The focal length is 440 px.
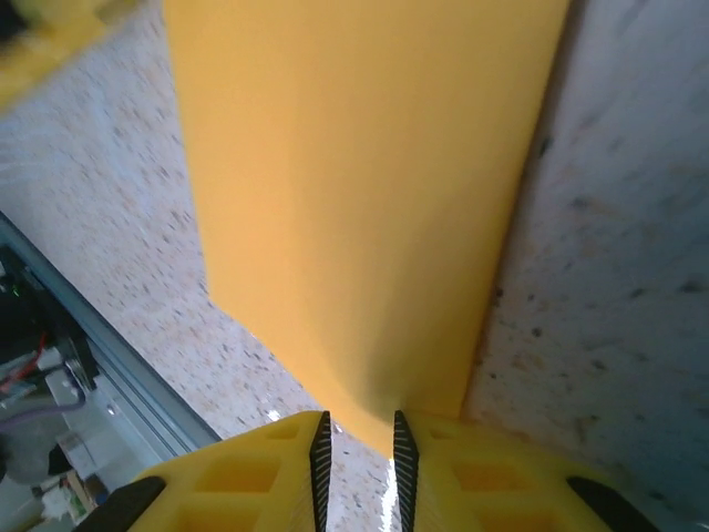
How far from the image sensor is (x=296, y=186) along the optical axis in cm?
9.4

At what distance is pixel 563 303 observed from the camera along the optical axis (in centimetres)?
6.5

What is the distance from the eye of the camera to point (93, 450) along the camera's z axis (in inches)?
26.30

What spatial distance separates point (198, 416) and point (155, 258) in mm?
101

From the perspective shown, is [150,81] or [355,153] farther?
[150,81]

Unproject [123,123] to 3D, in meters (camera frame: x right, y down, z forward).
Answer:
(-0.078, -0.049, 0.144)

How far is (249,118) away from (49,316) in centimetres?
36.6

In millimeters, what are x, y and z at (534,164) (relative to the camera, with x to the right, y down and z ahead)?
(25, -15, 60)

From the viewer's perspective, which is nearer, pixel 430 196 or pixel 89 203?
pixel 430 196

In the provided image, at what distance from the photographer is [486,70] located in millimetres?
58

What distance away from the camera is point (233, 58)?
9.2cm

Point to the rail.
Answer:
(111, 365)

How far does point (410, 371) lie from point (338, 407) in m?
0.036

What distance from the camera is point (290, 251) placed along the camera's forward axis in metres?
0.105

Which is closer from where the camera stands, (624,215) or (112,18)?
(624,215)

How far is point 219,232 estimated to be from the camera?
12.7 centimetres

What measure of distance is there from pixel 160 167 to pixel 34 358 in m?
0.360

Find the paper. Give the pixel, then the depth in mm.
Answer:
(355,188), 82 mm

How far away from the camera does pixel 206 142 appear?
112 mm
